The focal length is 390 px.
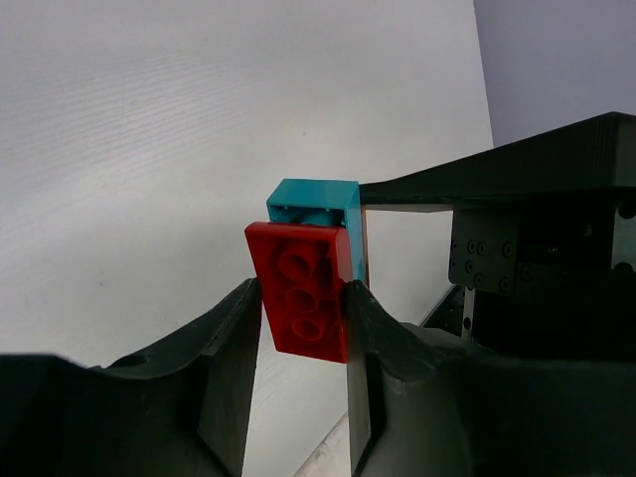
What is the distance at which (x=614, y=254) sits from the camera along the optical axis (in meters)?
0.125

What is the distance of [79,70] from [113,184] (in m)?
0.067

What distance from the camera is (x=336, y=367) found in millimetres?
406

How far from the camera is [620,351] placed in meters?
0.116

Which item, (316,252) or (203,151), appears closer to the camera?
(316,252)

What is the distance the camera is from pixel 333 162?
37.5 centimetres

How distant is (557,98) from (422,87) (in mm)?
259

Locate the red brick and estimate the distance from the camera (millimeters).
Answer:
(303, 287), 140 millimeters

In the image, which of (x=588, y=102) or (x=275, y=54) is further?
(x=588, y=102)

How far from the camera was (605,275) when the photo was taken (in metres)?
0.121

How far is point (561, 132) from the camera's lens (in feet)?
0.399

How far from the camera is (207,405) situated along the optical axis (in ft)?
0.249

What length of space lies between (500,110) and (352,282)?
0.627m

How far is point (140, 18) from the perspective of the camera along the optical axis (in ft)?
0.797

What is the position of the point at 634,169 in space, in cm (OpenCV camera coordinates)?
(9.0, -2.1, 10.8)

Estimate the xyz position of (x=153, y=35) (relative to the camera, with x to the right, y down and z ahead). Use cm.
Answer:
(-10.4, -13.6, 24.9)

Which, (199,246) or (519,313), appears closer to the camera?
(519,313)

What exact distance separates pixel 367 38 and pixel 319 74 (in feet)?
0.279
